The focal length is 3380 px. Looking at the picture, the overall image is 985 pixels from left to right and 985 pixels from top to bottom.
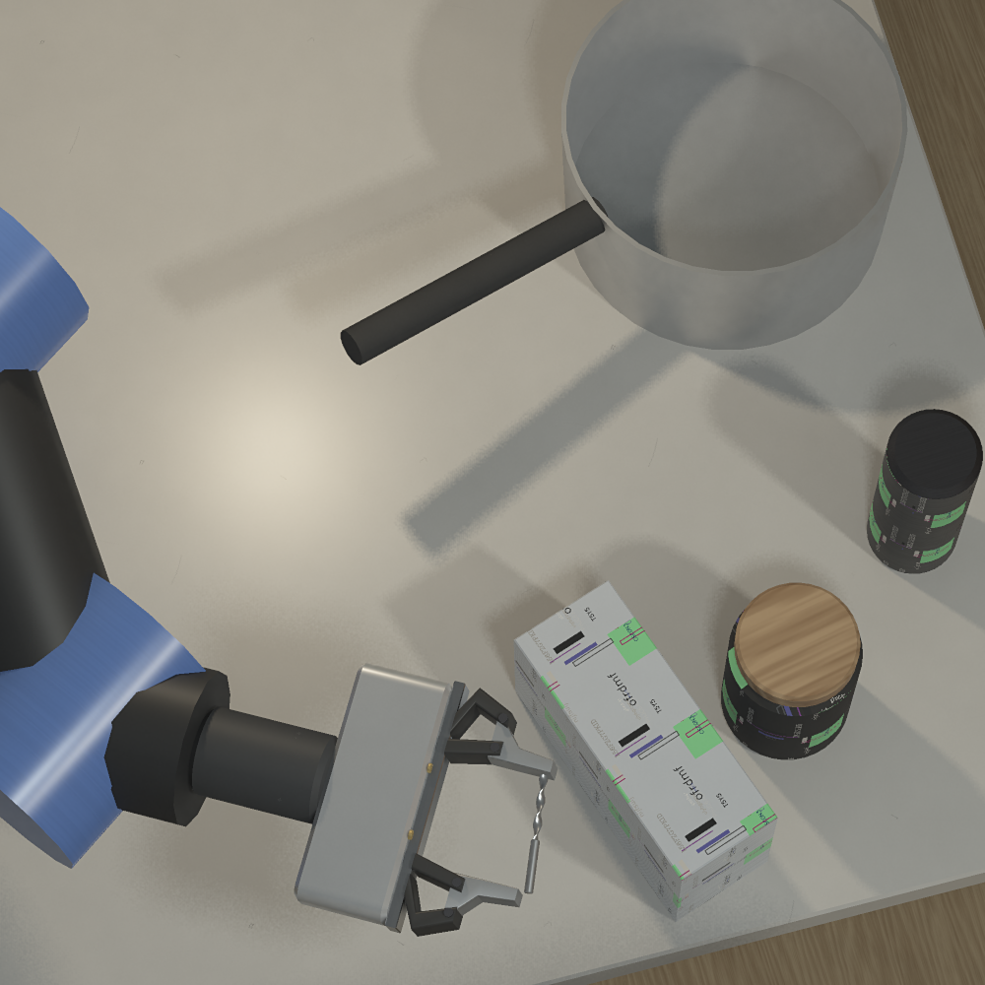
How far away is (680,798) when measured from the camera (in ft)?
5.991

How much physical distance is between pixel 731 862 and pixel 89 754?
0.397 metres

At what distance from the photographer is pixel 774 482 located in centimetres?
199.3

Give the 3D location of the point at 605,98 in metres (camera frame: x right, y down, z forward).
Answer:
(0.069, -0.240, 2.058)

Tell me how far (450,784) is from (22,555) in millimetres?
379

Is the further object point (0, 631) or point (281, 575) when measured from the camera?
point (281, 575)

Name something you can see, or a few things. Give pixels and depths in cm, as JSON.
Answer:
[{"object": "jar", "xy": [791, 671], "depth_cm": 183.4}, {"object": "box", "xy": [642, 751], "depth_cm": 183.6}]

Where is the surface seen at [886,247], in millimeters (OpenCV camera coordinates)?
(239, -148, 2045)

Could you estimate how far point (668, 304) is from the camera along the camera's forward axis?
197.5cm

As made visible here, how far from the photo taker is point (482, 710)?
1.652 meters

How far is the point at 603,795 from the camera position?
1881 mm

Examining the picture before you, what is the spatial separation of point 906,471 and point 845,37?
29.7 centimetres

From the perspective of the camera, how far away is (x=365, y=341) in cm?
187.3

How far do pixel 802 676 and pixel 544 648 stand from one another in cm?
14.2

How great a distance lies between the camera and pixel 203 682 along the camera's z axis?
1653mm

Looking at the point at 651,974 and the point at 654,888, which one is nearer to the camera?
the point at 654,888

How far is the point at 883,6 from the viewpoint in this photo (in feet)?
9.209

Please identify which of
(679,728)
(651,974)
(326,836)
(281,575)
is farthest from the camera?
(651,974)
